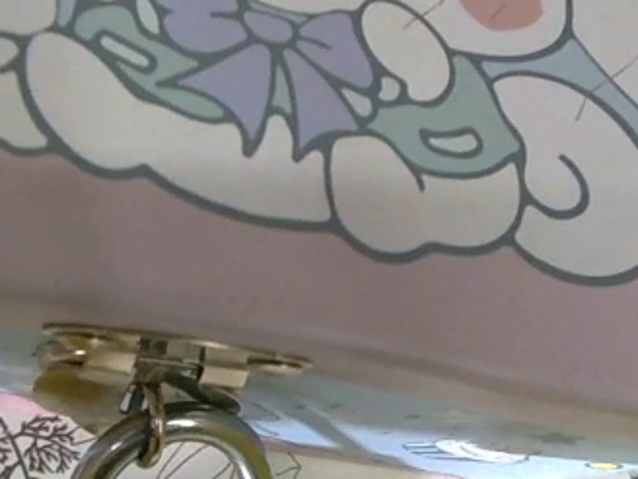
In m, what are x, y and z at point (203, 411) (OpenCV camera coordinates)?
(-0.013, 0.019, 0.083)

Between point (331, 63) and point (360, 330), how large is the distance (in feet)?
0.072

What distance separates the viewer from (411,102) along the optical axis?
0.210 ft

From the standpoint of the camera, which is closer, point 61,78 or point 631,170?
point 61,78

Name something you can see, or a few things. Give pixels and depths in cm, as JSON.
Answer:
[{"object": "metal clasp", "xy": [164, 353], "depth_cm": 6.1}, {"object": "shackle", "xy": [179, 417], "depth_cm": 8.2}]

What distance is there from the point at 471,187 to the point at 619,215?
0.61 inches

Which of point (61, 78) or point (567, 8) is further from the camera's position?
point (567, 8)

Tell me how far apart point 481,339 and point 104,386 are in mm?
42

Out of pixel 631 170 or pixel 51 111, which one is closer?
pixel 51 111

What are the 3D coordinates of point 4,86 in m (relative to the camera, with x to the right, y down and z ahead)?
(-0.021, -0.010, 0.050)

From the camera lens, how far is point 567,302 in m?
0.064

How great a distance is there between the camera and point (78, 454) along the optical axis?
11.6 centimetres

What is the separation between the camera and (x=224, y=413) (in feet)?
0.277

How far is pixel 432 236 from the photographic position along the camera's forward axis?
6.1 centimetres

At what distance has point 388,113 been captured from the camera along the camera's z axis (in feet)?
0.206

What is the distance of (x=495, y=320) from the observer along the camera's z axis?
6.1cm

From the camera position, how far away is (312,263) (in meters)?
0.056

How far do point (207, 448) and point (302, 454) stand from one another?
16 mm
